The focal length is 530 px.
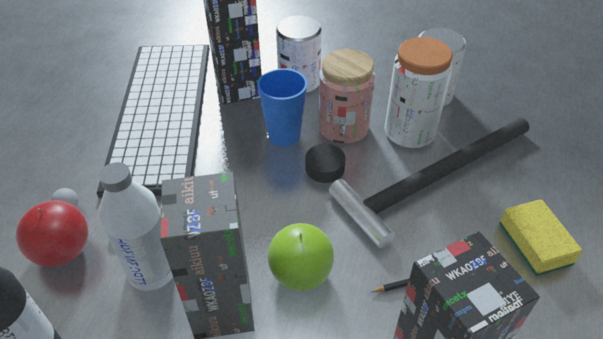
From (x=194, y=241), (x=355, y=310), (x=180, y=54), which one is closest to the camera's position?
(x=194, y=241)

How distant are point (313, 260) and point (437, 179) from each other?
0.25m

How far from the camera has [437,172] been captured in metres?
0.74

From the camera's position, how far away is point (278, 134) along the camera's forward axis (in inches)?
31.18

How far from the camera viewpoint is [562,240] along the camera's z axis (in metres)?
0.65

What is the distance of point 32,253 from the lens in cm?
62.1

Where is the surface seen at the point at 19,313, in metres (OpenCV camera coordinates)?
(-0.264, 0.135, 0.494)

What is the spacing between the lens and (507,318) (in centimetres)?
40.3

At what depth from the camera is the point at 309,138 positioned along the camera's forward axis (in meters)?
0.82

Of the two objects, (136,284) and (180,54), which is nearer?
(136,284)

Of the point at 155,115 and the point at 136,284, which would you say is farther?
the point at 155,115

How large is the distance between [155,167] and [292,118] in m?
0.21

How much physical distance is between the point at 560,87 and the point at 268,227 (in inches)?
22.49

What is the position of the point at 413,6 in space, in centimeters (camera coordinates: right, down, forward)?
(23.2, -33.8, 109.3)

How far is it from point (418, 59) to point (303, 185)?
236mm

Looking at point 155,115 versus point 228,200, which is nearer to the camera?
point 228,200

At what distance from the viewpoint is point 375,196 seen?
70.9cm

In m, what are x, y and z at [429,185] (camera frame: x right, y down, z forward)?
(0.183, 0.024, 0.755)

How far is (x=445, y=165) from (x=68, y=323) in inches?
20.81

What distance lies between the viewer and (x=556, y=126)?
0.84m

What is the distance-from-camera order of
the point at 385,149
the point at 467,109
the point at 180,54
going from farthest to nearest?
the point at 180,54, the point at 467,109, the point at 385,149

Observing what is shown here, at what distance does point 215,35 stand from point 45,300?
1.401 feet

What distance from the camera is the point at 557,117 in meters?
0.85
